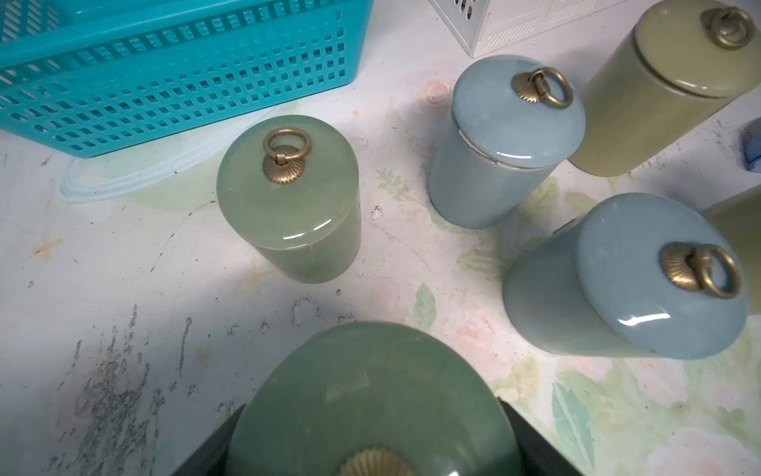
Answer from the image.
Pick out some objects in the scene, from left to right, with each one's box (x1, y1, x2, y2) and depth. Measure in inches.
teal plastic basket: [0, 0, 373, 157]; 7.1 in
olive ceramic canister: [217, 115, 361, 283]; 5.3 in
blue ceramic canister: [428, 55, 585, 229]; 5.7 in
white plastic basket: [430, 0, 625, 58]; 10.1 in
olive ceramic canister: [503, 193, 748, 359]; 4.8 in

